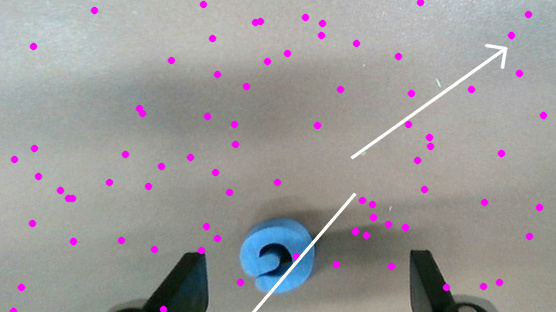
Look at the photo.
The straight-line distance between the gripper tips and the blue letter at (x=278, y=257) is 2.2 centimetres.
